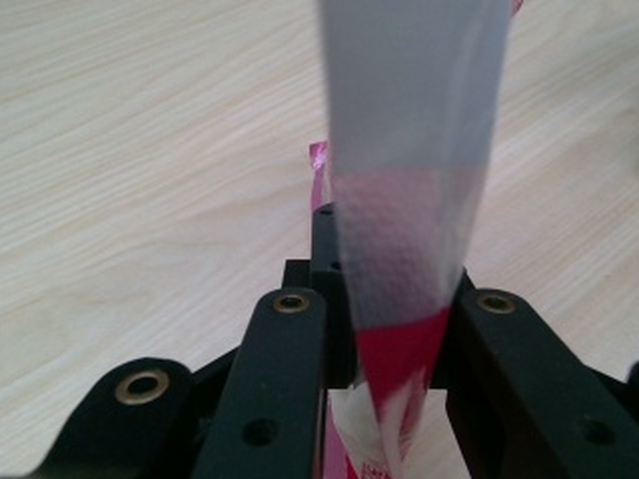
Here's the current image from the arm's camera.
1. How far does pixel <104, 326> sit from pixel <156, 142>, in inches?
3.9 in
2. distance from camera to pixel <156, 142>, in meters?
0.219 m
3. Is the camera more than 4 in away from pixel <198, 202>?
yes
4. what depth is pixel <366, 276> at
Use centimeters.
8.2 cm
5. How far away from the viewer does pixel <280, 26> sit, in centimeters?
28.1 cm
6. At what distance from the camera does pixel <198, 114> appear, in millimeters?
230 mm
